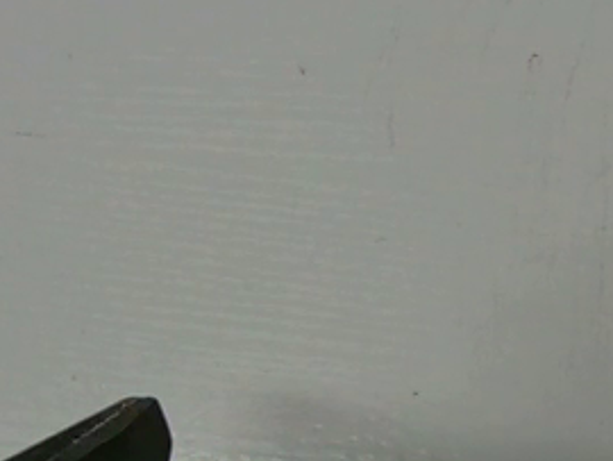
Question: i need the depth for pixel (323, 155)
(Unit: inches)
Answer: 8.4 inches

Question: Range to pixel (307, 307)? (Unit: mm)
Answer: 195 millimeters

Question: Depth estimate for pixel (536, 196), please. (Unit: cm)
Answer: 19.9 centimeters

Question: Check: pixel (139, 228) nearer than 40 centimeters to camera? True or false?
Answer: true

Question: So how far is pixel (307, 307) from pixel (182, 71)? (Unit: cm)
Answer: 7.3 centimeters

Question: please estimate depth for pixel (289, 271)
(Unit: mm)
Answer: 200 millimeters

